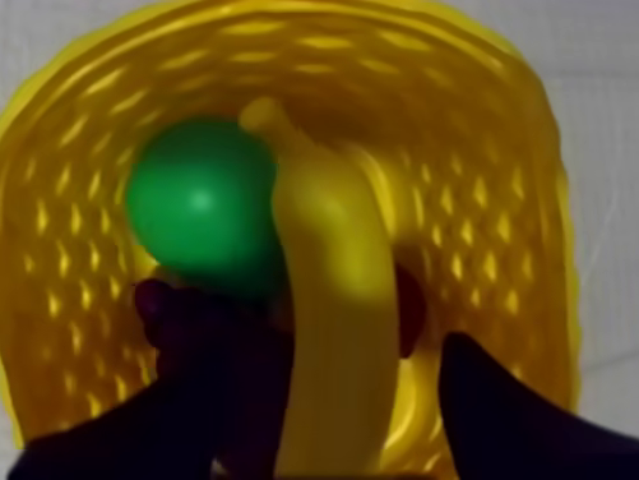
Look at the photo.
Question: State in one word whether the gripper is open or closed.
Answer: Open

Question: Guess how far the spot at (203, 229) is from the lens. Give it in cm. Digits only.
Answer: 16.9

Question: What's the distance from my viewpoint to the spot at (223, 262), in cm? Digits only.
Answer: 17.3

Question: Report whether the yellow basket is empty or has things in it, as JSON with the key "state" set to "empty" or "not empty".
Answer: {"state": "not empty"}

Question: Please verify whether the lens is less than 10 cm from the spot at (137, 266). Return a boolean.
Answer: False

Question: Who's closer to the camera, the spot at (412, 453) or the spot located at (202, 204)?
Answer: spot located at (202, 204)

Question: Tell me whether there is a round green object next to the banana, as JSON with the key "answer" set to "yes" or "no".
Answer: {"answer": "yes"}

